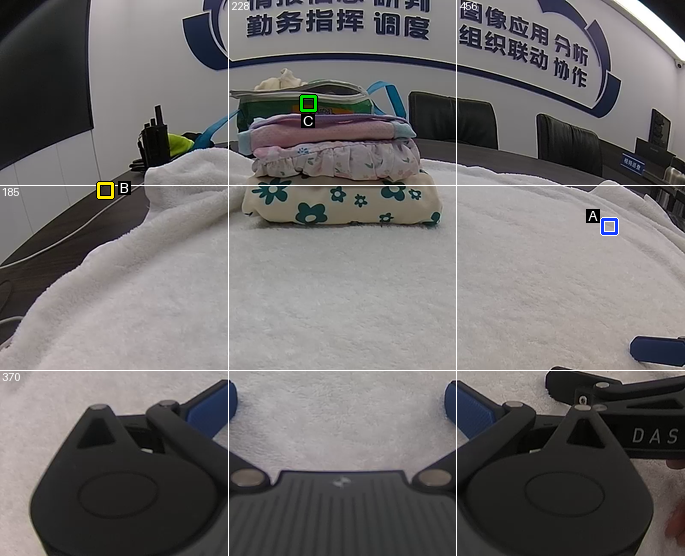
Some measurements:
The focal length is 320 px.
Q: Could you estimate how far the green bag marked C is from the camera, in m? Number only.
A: 0.499
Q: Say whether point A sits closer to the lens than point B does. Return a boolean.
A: true
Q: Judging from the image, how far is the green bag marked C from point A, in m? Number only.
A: 0.568
